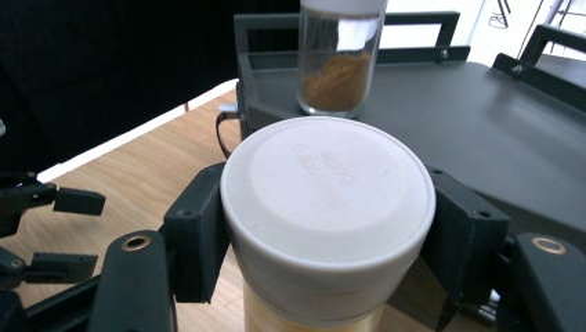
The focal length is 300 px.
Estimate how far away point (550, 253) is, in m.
0.060
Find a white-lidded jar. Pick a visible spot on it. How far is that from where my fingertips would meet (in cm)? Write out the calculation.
Where the fingertips would meet: at (316, 183), depth: about 11.2 cm
White-lidded jar: at (340, 24), depth: about 16.9 cm
Ahead = object depth - fingertip depth = 16.9 - 11.2 = 5.7 cm
Right of the fingertips: about 1.8 cm
Down from the fingertips: about -8.6 cm
Straight-line distance = sqrt(ahead^2 + right^2 + down^2) = sqrt(5.7^2 + 1.8^2 + (-8.6)^2) = 10.5 cm
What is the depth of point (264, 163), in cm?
8.3
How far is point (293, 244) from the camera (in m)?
0.064
